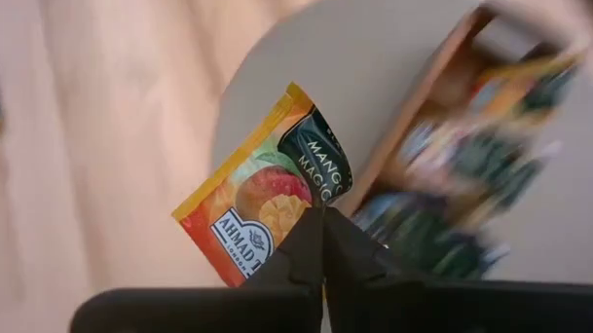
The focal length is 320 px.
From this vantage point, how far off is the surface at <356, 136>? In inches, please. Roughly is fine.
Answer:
11
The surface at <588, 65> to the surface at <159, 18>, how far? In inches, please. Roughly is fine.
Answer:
16
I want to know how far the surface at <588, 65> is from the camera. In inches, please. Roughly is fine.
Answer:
12
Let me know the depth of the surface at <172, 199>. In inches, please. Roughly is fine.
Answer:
10
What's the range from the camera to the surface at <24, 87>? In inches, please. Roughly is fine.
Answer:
10
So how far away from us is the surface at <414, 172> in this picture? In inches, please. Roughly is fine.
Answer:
9
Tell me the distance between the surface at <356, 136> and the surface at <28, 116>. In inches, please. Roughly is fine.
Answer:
11
